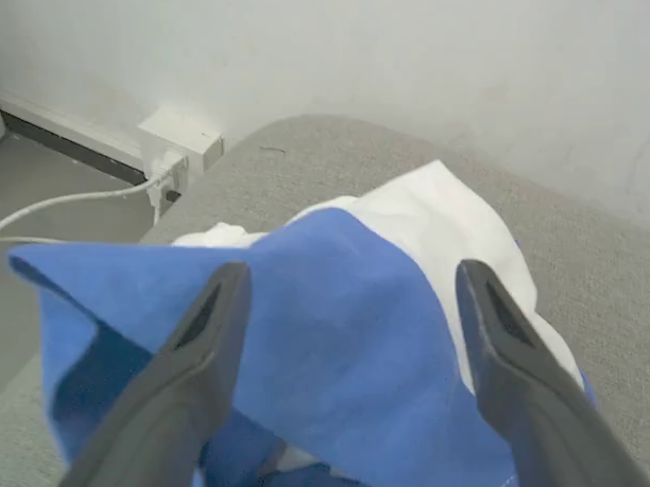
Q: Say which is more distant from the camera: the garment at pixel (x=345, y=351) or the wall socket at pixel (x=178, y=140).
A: the wall socket
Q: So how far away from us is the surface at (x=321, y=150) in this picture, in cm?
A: 37.6 cm
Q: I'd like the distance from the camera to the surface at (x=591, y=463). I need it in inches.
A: 2.5 in
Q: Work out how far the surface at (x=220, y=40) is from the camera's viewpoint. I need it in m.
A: 0.594 m
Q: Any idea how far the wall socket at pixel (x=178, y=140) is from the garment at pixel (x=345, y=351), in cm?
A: 58.6 cm
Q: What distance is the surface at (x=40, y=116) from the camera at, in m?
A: 0.858 m
